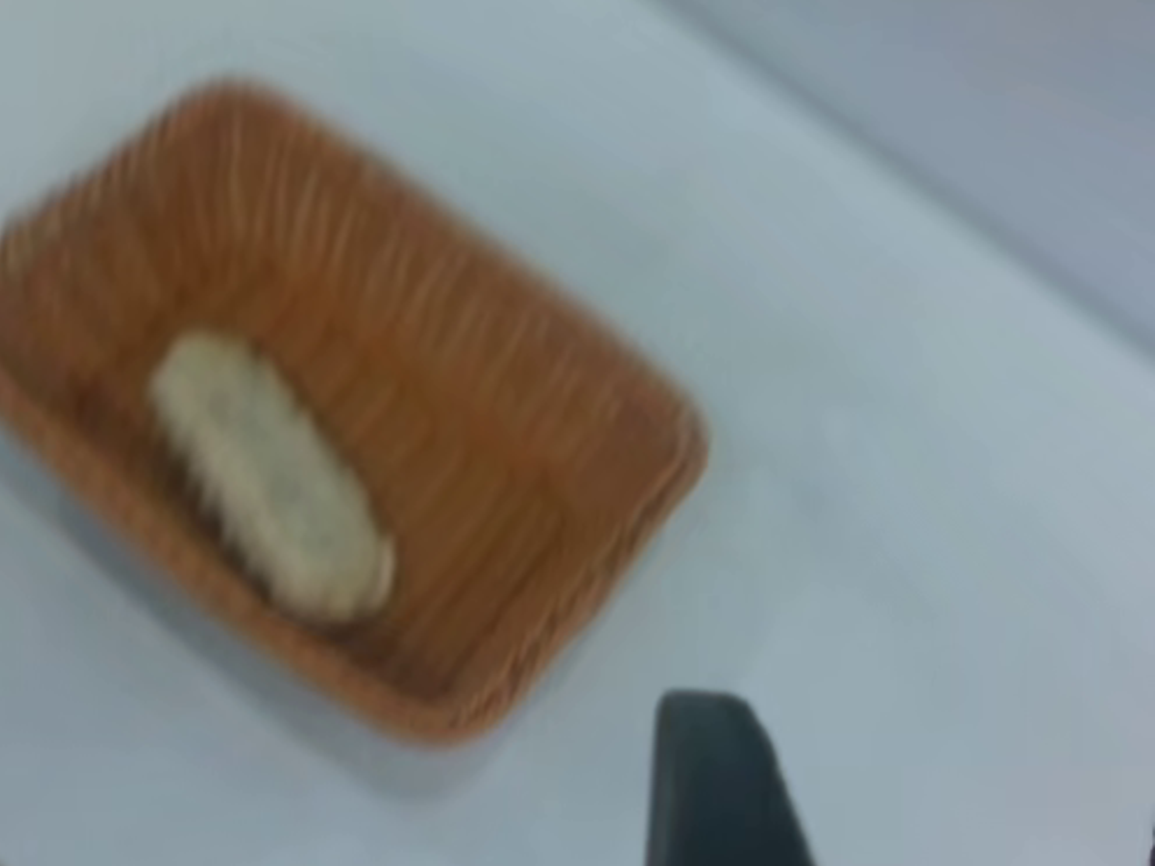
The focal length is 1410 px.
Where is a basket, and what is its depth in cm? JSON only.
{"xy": [520, 452], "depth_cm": 68.0}
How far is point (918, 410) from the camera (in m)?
0.732
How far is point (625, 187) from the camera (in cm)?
77.9
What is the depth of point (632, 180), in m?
0.782
